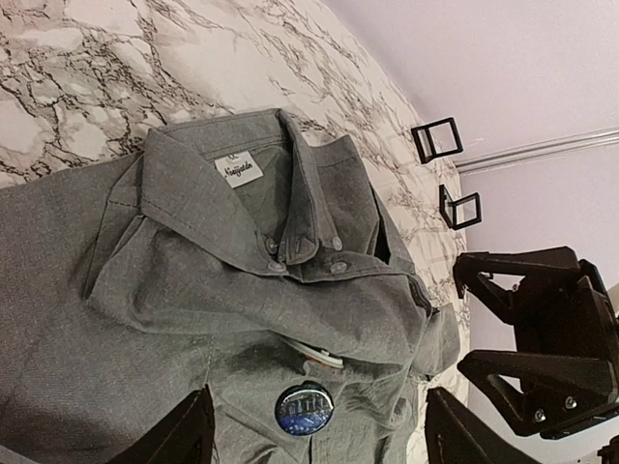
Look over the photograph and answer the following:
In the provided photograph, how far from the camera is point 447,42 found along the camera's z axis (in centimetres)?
46.1

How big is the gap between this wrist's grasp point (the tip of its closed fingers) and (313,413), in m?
0.151

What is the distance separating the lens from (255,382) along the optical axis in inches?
7.57

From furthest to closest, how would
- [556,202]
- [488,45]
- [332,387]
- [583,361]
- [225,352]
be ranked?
[556,202], [488,45], [332,387], [225,352], [583,361]

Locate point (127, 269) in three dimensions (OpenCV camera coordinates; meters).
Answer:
(-0.092, 0.015, 0.140)

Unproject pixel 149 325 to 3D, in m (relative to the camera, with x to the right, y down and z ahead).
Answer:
(-0.085, 0.045, 0.148)

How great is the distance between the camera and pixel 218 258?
0.172 metres

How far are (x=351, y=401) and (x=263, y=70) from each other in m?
0.311

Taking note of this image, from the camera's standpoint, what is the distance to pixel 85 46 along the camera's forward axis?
5.54 inches

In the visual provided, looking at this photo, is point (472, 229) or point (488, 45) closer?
point (488, 45)

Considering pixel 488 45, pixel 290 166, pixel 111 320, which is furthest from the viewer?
pixel 488 45

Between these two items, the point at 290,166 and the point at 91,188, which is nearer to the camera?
the point at 91,188

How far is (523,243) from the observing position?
28.35 inches

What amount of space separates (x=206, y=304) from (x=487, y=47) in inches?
23.51

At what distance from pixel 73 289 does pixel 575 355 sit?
263 mm

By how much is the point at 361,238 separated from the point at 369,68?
32.3 cm

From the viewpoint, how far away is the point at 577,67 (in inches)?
17.21

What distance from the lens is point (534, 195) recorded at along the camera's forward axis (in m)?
0.727

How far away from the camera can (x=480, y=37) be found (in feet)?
1.433

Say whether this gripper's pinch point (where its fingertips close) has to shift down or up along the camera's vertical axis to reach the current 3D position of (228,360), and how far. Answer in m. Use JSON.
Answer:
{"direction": "down", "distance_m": 0.020}

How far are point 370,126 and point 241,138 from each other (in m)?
0.246

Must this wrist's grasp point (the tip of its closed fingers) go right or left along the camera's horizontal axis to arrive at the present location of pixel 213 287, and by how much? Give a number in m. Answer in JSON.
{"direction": "left", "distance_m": 0.053}

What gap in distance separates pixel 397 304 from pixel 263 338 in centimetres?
9.0

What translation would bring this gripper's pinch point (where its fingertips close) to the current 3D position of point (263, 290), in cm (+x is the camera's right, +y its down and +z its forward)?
(-3.0, -2.4, 8.3)

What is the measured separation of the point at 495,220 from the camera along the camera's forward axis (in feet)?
2.570

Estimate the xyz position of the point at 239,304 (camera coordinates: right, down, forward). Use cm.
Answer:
(-3.9, 3.4, 16.3)

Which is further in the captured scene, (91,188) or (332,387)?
(332,387)
